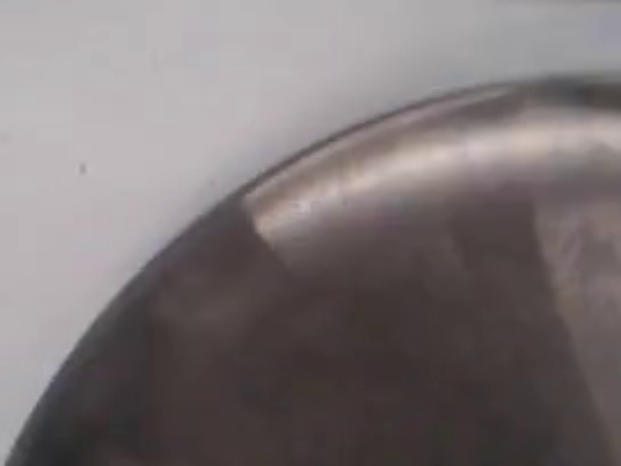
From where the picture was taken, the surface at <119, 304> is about 0.244 m away.
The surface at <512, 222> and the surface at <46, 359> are 0.105 m apart.
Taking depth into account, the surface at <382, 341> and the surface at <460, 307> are 0.018 m apart.
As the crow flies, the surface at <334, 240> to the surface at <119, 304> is 0.049 m.
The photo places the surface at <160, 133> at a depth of 0.276 m.
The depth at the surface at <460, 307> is 0.235 m.
